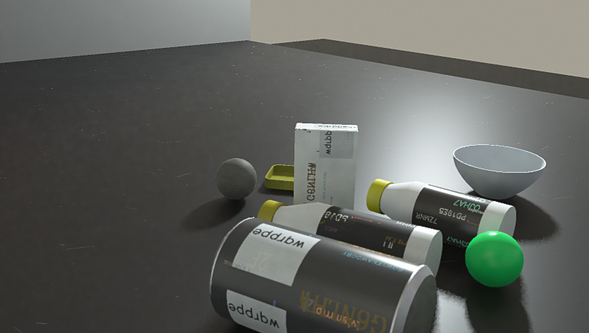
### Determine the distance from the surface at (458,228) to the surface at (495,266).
roughly 6.2cm

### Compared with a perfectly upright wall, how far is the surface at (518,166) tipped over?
roughly 34°

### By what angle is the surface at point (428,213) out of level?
roughly 71°

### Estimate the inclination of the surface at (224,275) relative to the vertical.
roughly 20°

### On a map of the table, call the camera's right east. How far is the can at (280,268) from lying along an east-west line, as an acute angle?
roughly 31°

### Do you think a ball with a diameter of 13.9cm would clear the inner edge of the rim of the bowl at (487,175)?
no

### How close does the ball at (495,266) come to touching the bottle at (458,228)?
roughly 0.6cm

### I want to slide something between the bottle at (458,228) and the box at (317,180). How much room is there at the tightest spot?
roughly 1.7cm

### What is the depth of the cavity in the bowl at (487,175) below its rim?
roughly 3.6cm

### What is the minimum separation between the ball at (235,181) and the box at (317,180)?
roughly 6.2cm

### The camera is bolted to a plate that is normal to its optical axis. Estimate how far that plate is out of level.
roughly 71°

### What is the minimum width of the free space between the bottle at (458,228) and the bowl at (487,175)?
roughly 6.7cm

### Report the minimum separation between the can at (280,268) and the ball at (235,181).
roughly 15.3cm

